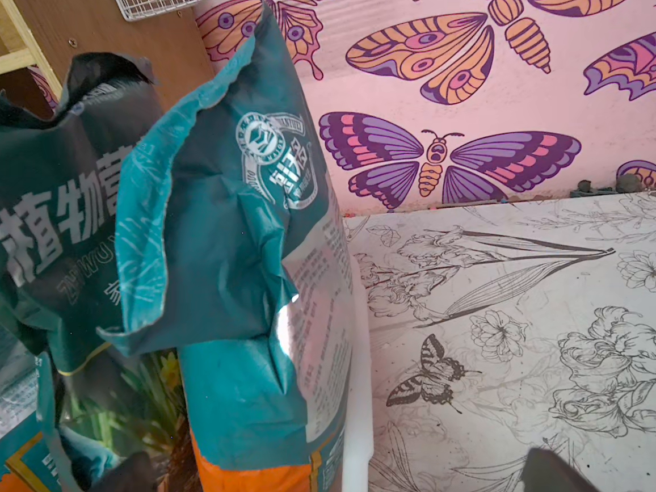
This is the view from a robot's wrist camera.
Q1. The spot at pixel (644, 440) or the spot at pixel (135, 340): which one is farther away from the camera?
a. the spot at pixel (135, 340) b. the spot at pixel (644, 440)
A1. b

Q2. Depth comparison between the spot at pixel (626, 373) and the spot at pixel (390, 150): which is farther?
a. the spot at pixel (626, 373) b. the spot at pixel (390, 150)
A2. b

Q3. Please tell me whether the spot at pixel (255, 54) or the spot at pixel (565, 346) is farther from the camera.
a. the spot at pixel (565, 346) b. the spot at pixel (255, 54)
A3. a

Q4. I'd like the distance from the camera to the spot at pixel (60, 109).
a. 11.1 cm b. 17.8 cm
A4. b

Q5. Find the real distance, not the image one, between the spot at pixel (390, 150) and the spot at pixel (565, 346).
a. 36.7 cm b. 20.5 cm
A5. a

